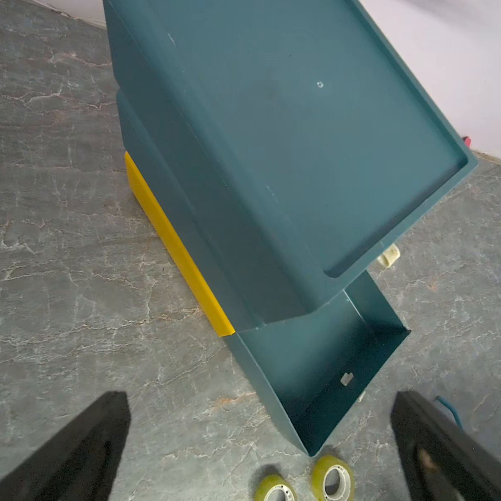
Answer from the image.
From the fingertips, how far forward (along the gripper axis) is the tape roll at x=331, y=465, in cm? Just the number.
11.3
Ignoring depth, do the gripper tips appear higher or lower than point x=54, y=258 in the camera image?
lower
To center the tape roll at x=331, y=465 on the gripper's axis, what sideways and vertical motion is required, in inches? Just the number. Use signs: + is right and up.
3.3, -10.1
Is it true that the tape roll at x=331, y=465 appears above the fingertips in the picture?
no
